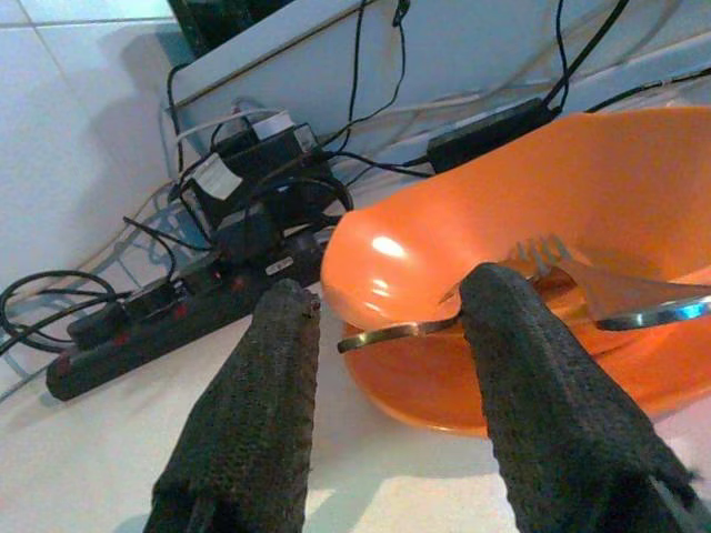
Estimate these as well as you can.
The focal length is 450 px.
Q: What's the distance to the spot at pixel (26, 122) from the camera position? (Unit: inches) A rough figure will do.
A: I'd say 19 in.
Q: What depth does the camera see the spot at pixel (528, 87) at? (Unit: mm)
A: The camera is 482 mm from the spot at pixel (528, 87).
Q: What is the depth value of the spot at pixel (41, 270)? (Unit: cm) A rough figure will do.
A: Roughly 48 cm from the viewpoint.
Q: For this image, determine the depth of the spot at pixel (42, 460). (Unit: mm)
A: 298 mm.
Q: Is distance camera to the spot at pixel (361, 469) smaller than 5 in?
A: no
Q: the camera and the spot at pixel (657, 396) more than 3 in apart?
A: yes
